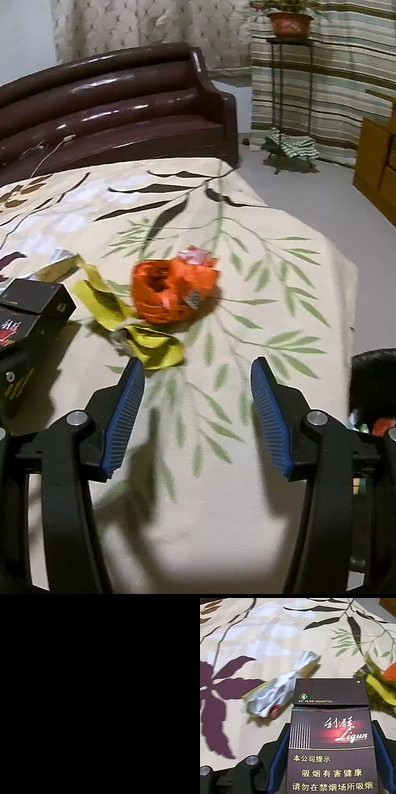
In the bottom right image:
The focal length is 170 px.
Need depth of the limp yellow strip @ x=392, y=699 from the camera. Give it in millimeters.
140 millimeters

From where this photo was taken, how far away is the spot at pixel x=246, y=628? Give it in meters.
0.239 meters

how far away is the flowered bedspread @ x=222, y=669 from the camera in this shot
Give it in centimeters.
19.0 centimeters

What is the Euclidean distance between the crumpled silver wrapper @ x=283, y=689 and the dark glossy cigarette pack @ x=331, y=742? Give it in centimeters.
6.6 centimeters

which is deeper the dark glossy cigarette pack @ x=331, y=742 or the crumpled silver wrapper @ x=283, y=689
The crumpled silver wrapper

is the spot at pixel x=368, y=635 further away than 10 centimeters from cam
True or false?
True

